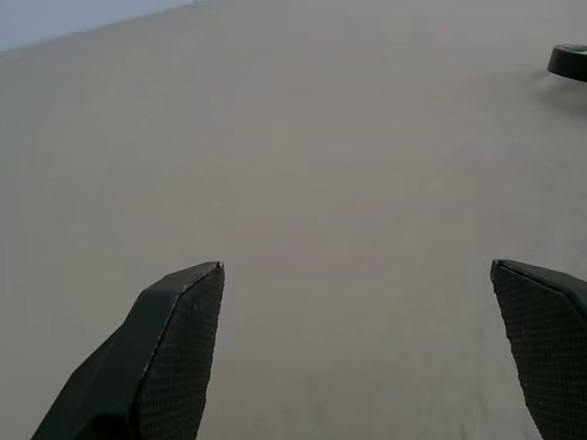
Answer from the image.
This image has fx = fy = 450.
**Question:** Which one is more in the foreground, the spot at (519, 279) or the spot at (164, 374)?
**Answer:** The spot at (164, 374)

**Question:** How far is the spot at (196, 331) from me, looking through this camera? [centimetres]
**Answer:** 8.2 centimeters

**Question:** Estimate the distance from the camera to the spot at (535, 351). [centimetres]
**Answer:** 8.2 centimeters

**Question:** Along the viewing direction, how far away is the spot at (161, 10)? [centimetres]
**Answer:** 57.3 centimeters

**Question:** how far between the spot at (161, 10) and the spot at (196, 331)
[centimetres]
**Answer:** 58.6 centimeters

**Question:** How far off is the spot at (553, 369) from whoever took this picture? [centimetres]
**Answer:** 7.6 centimeters

